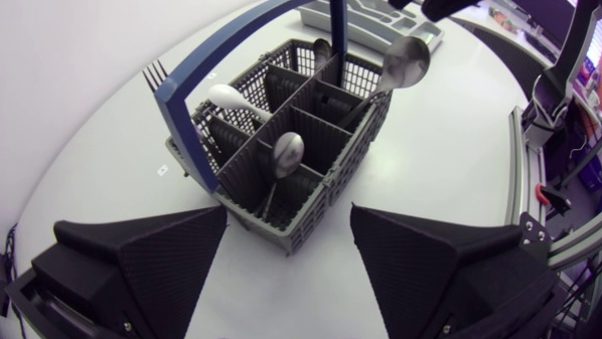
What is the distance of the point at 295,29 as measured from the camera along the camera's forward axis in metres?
0.520

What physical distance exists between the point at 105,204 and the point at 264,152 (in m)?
0.325

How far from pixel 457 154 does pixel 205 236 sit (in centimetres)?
37.6

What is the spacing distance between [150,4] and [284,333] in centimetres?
76.1

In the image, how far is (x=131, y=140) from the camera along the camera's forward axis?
1.156 feet

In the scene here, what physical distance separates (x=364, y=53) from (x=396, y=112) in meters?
0.186

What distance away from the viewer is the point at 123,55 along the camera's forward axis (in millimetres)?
421

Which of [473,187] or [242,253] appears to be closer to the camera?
[242,253]

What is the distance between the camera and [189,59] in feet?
0.333

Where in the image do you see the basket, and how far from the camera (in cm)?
(320, 138), 22.8 cm

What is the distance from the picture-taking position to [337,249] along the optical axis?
254 mm

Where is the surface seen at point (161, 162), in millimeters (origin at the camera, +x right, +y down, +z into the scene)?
(-227, -8, 324)

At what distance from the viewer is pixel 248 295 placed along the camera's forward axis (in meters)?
0.229

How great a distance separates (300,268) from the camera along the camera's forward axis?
245mm

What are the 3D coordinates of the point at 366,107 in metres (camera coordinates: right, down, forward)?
(0.069, -0.063, 0.223)

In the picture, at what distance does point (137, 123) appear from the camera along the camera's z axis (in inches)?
14.77

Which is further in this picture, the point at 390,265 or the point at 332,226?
the point at 332,226

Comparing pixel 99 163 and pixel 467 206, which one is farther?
pixel 99 163
